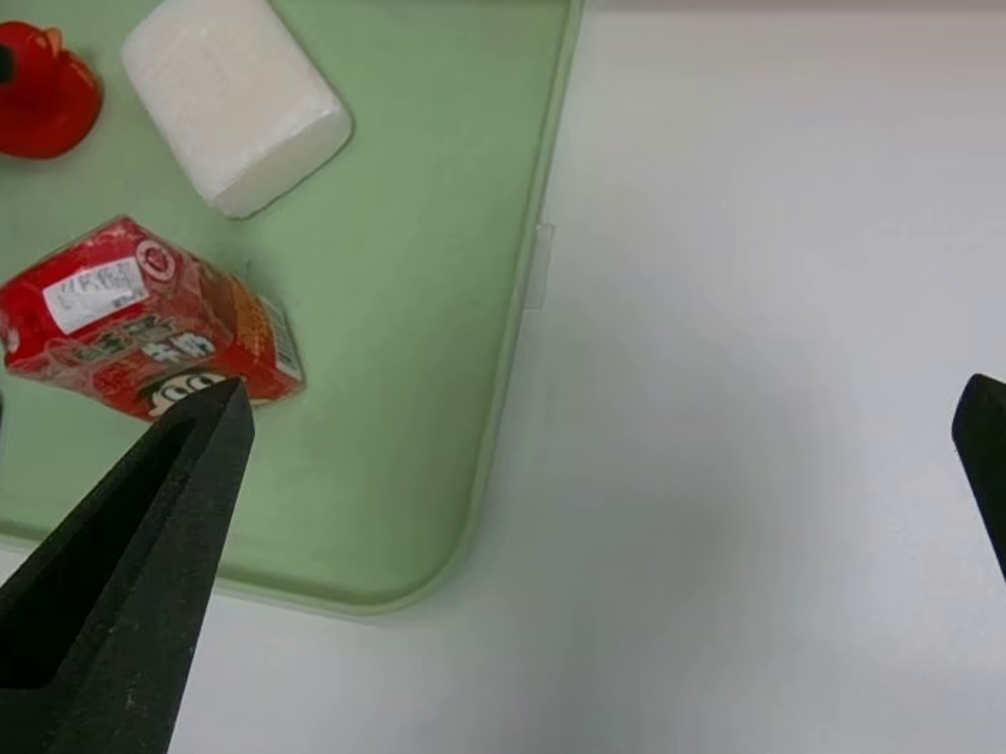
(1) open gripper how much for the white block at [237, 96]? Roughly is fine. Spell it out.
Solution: six centimetres
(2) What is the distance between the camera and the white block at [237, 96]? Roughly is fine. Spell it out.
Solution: thirty-three centimetres
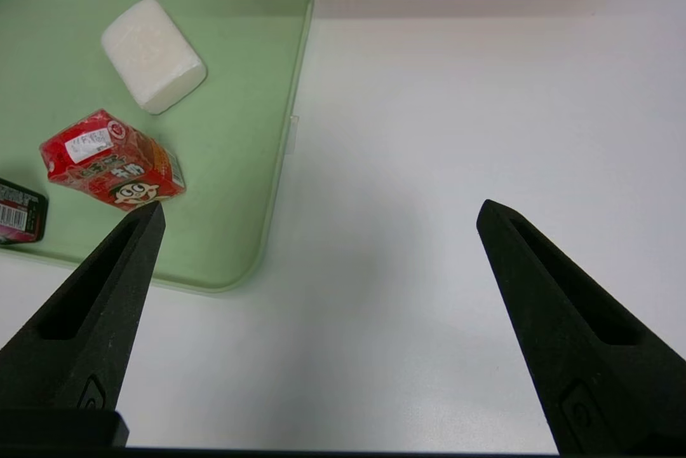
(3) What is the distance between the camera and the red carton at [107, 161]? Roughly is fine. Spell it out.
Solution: twenty-four centimetres
